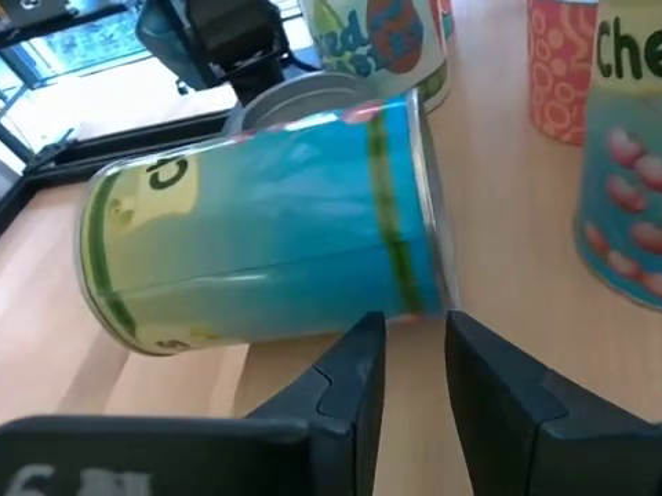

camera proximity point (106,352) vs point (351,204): point (351,204)
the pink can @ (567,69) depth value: 6.2 in
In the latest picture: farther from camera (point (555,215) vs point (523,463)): point (555,215)
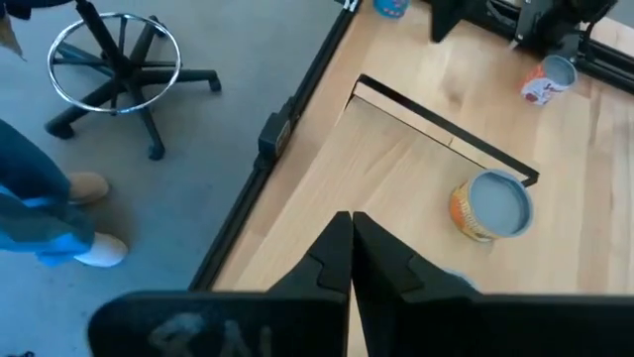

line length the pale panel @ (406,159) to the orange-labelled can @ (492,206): 3.6 in
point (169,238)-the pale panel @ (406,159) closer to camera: the pale panel @ (406,159)
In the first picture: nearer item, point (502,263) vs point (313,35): point (502,263)
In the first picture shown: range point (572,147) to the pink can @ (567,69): 1.3 in
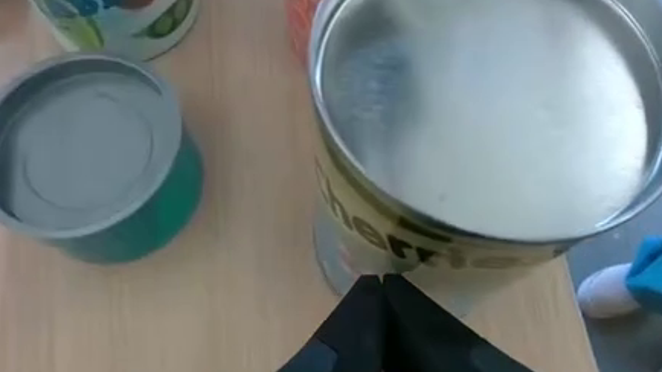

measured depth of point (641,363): 40.1 in
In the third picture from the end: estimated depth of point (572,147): 7.0 in
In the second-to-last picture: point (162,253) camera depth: 41.8 in
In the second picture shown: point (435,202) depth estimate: 12.6 in
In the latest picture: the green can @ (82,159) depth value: 6.1 in
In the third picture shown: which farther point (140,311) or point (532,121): point (140,311)
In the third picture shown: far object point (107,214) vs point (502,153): point (107,214)
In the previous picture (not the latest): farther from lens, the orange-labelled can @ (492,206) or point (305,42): point (305,42)
